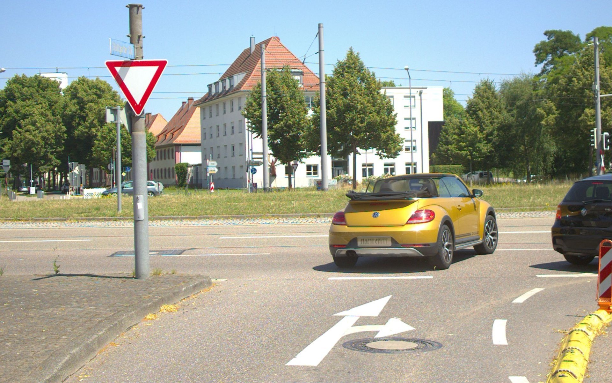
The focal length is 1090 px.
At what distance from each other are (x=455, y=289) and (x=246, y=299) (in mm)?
2765

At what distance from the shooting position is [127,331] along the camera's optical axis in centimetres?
1024

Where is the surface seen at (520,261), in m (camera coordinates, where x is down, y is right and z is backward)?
(1.16, 3.42, -17.25)

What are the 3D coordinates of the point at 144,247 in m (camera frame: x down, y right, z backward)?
(1.18, -3.18, -21.74)

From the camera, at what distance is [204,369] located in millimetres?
8345

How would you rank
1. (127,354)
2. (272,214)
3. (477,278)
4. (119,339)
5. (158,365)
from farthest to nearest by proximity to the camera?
(272,214), (477,278), (119,339), (127,354), (158,365)

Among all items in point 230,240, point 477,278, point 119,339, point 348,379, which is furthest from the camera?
point 230,240

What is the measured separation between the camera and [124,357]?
9073 mm

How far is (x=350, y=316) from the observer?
1137 cm

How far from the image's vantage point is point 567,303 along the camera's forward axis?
12202mm

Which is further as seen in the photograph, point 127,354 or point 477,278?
point 477,278

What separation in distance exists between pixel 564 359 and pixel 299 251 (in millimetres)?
11566

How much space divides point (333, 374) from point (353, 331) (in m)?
2.02

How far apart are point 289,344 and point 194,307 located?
9.81 feet

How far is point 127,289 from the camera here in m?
13.0

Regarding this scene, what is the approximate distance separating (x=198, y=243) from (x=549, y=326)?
12.8 m

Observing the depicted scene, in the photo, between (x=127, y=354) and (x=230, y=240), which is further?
(x=230, y=240)

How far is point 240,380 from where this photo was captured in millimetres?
7939

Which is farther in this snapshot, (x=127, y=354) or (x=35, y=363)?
(x=127, y=354)

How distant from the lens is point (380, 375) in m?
8.10

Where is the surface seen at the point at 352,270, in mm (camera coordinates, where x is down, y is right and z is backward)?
(1233, 734, -16441)

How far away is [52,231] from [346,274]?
43.7 ft

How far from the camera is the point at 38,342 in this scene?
9.07 meters
